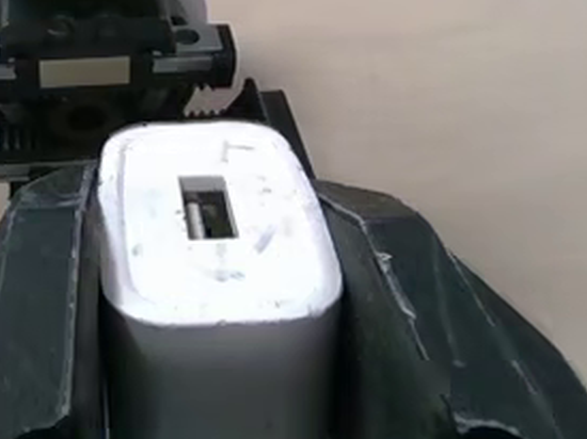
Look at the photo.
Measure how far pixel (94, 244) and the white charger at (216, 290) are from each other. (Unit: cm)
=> 1.3 cm
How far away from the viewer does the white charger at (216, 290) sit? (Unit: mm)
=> 75 mm
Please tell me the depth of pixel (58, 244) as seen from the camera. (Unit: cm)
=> 7.4 cm
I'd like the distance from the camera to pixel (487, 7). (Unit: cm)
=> 33.8 cm
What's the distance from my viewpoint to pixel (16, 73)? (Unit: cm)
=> 14.5 cm
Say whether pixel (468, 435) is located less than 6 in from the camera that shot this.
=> Yes
